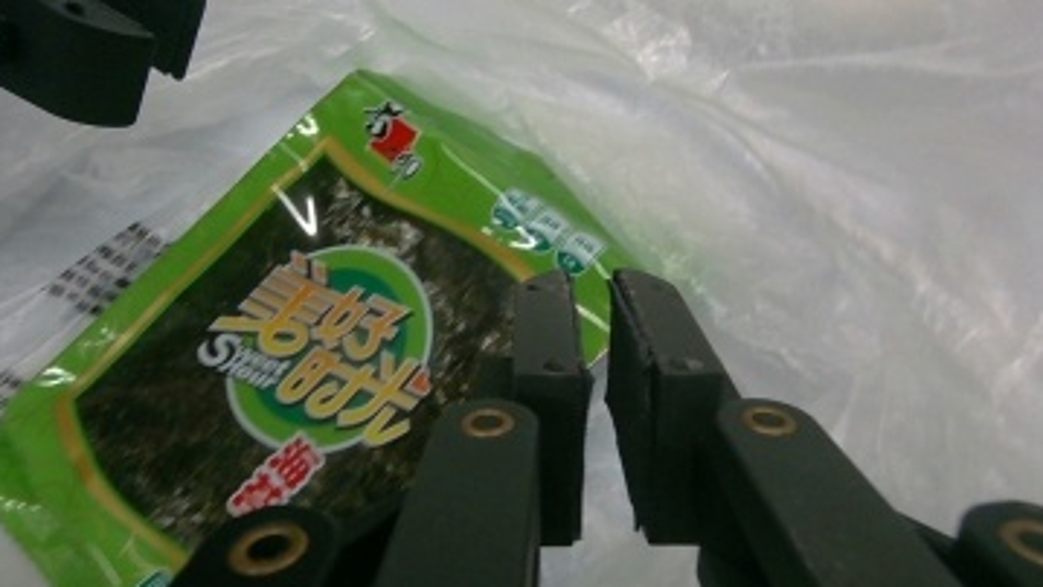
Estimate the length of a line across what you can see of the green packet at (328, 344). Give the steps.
True span ~ 14.3 cm
Endpoints: (56, 586), (536, 160)
Apparent span = sqrt((536 - 56)**2 + (586 - 160)**2) = 642 px
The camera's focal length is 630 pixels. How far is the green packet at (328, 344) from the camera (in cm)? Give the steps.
Depth = focal length * true span / apparent span = 630 * 14.3 / 642 = 14.0 cm
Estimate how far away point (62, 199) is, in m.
0.193
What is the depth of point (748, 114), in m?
0.177
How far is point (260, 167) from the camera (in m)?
0.165
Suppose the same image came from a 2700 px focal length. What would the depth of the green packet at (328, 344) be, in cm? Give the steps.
Depth = focal length * true span / apparent span = 2700 * 14.3 / 642 = 60.1 cm
